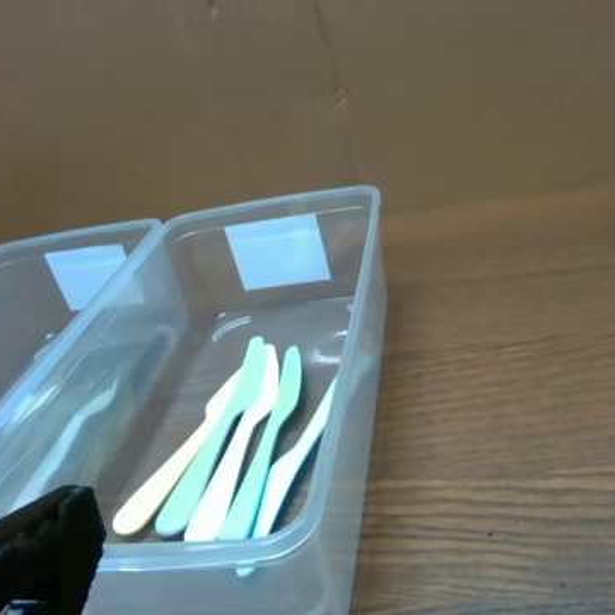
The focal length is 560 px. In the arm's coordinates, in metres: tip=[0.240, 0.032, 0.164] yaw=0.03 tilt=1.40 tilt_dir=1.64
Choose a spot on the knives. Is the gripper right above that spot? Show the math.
Knives: at (234, 446)
Spot straight below the gripper: below the image
Error right in the image ≈ -0.121 m
Error up in the image ≈ 0.188 m
Image right, in the arm's axes = (cos(yaw), sin(yaw)) = (cos(0.03), sin(0.03)) = (1.000, 0.030)
Image up, in the arm's axes = (-sin(yaw), cos(yaw)) = (-0.030, 1.000)
Move = error right × image right + error up × image up = -0.121 × (1.000, 0.030) + 0.188 × (-0.030, 1.000) = (-0.127, 0.184) m
Goal = tip + move = (0.240, 0.032) + (-0.127, 0.184) = (0.113, 0.216) m
Distance to move = √((-0.127)² + 0.184²) = 0.224 m
Lined up (within 0.02 m)? 0.224 ≥ 0.02, so no
